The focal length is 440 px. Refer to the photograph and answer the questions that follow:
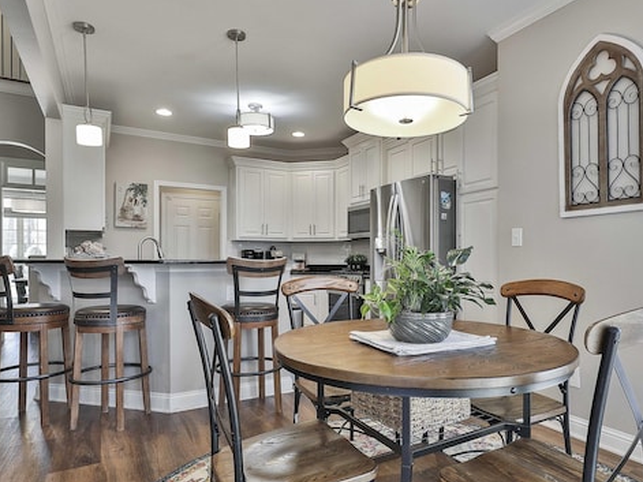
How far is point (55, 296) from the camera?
3.35 m

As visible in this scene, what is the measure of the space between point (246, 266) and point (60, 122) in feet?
10.2

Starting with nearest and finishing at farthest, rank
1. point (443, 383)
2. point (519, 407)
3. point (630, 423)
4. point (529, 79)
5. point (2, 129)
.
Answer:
point (443, 383), point (519, 407), point (630, 423), point (529, 79), point (2, 129)

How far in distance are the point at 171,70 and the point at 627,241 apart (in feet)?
12.0

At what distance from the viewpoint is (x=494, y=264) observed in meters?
3.18

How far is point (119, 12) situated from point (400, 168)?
104 inches

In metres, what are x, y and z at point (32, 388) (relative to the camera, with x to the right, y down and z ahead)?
(-2.27, 1.17, 3.66)

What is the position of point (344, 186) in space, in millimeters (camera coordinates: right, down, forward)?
(322, -716, 5821)

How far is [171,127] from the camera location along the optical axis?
547 cm

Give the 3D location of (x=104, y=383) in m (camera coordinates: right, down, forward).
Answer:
(-1.29, 0.85, 2.73)

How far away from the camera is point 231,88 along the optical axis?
167 inches

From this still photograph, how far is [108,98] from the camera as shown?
4.60 metres

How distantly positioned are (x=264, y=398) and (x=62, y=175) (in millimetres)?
2989

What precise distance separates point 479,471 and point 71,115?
478cm

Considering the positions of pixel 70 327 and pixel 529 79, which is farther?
pixel 70 327

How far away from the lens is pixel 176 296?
313 cm

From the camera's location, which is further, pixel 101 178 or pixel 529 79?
pixel 101 178

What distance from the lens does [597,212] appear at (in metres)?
2.36

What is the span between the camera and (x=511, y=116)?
298 cm

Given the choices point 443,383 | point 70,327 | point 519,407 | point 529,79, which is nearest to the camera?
point 443,383

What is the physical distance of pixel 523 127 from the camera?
2874 millimetres

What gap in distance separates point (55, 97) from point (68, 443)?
9.68 feet

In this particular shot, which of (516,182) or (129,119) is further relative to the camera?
(129,119)
